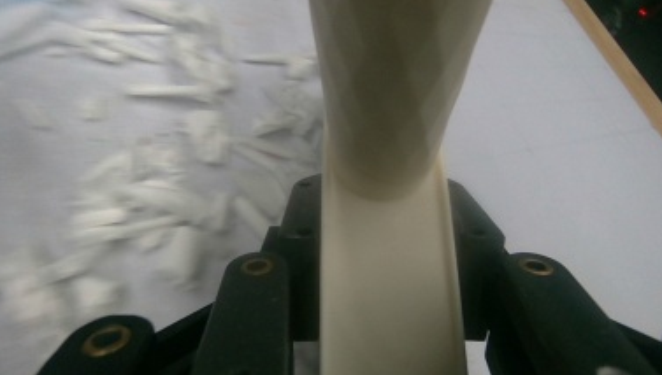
Input: Roughly how far is the cream plastic brush at (383,274) from the spot at pixel (65,141) in the actual scene, in inches?
Output: 4.4 in or so.
Input: Need the closer of the spot at pixel (422,330) and the spot at pixel (194,109) to the camera.
Output: the spot at pixel (422,330)
Input: I want to know how far the spot at pixel (582,223) is from the camera. (in inches)
Output: Roughly 7.8 in.
Input: How much distance lies between the spot at pixel (450,214) and the spot at pixel (64,14), point to point, in inches?
Output: Approximately 6.2 in.
Input: Estimate the distance between the camera and the cream plastic brush at (383,274). (in inches)
Output: The camera is 3.0 in from the cream plastic brush at (383,274).
Input: Given the spot at pixel (64,14) and the spot at pixel (450,214), return the one farther from the camera.
Output: I'd go with the spot at pixel (64,14).
Input: What's the spatial distance between the spot at pixel (422,330) and the spot at pixel (582,223), in inches?
Output: roughly 6.9 in
